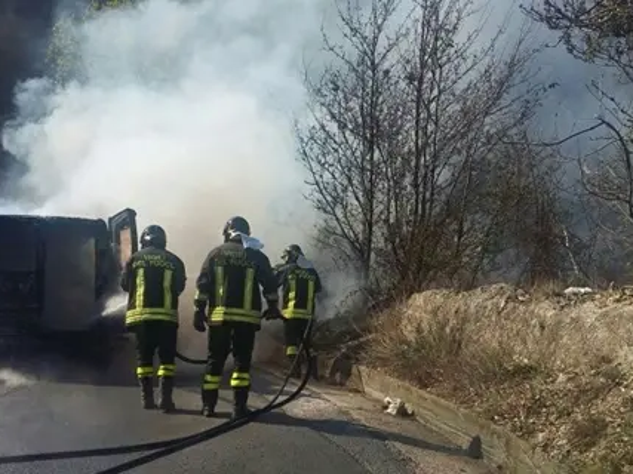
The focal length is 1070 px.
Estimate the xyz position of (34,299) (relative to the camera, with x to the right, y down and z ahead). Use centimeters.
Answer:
(-335, 75, 1275)

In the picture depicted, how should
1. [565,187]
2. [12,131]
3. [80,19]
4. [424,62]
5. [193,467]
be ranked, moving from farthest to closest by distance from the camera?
[12,131], [80,19], [565,187], [424,62], [193,467]

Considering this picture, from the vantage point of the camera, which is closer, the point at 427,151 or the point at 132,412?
the point at 132,412

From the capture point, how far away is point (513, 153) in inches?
654

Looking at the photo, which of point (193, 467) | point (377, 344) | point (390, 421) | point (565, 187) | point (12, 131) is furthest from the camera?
point (12, 131)

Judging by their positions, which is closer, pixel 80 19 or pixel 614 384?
pixel 614 384

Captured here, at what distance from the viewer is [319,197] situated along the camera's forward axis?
15783 millimetres

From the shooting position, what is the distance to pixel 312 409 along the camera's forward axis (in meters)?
9.83

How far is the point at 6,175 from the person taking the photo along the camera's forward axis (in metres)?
33.9

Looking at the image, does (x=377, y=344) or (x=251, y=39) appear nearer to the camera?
(x=377, y=344)

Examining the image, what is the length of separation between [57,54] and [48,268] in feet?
43.1

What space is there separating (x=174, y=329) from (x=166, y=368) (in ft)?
1.42

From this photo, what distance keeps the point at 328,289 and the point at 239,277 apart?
24.3ft

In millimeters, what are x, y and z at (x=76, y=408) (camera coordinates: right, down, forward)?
(-2175, 1551, 9705)

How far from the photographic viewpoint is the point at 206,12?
69.9 ft

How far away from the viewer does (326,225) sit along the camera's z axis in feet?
53.3

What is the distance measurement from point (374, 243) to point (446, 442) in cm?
717

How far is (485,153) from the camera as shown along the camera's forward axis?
49.1ft

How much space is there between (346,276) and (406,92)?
10.2ft

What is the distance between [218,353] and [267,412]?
27.2 inches

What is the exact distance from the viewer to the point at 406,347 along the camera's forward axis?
10971mm

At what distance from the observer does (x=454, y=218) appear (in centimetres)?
1489

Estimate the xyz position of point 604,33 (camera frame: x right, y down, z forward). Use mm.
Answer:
(2263, -1604, 8477)
